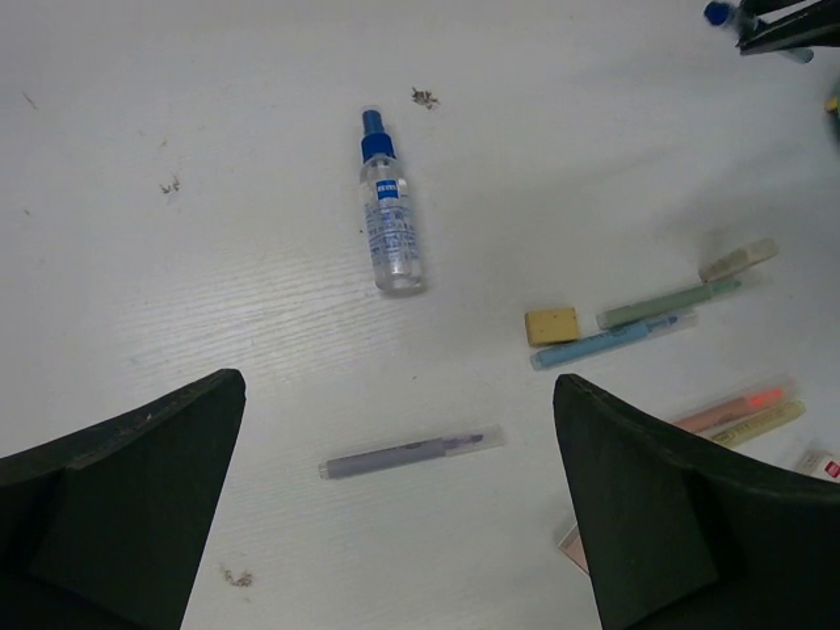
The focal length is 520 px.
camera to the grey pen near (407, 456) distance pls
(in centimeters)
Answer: I'd estimate 33.0 centimeters.
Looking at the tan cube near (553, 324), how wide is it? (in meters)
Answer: Something like 0.025 meters.
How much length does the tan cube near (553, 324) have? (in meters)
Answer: It's 0.035 meters long.
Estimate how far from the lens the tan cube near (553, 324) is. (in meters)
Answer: Somewhere near 0.342 meters.
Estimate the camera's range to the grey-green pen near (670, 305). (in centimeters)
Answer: The camera is 35.2 centimeters from the grey-green pen near (670, 305).
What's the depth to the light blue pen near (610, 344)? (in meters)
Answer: 0.345 meters.
